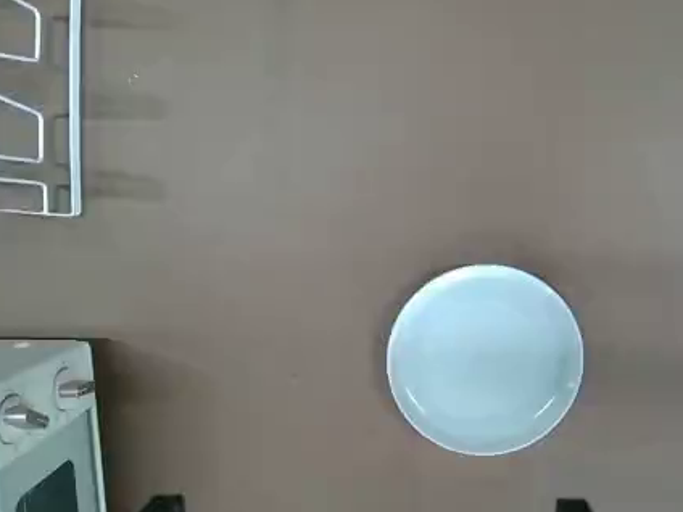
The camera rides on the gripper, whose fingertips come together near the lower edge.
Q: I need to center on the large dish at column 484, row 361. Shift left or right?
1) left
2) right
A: 2)
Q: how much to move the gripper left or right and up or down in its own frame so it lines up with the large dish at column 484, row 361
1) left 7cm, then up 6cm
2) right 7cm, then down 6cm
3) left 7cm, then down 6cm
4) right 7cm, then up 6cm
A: 2)
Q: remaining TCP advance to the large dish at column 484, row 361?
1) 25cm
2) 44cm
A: 2)
